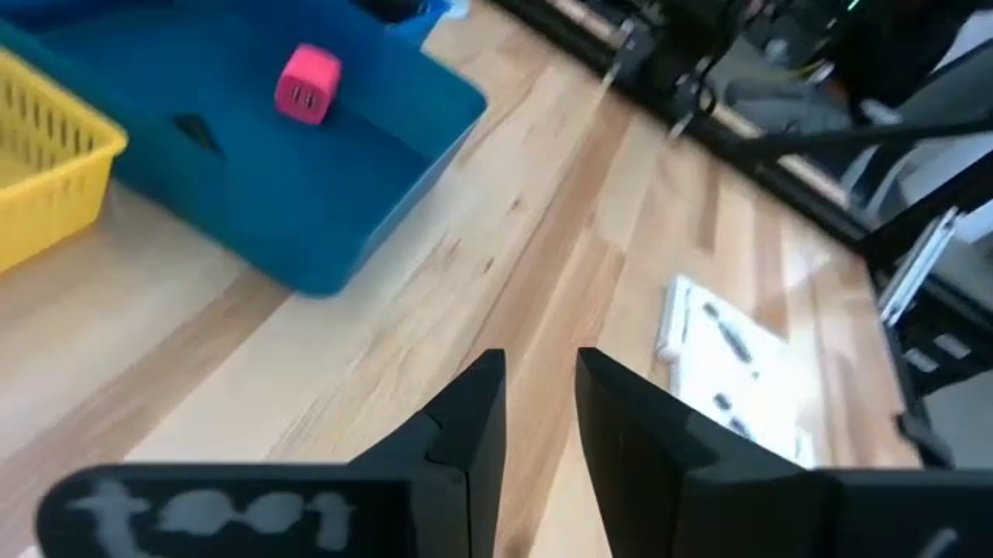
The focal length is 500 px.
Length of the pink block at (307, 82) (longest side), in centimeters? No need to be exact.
5 cm
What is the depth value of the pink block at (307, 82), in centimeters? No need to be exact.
33 cm
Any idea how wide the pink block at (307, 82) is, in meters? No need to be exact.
0.03 m
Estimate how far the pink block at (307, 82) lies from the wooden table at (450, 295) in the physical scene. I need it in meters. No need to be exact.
0.17 m
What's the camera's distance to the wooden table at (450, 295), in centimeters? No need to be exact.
32 cm
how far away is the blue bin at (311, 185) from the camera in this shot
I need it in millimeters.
323 mm
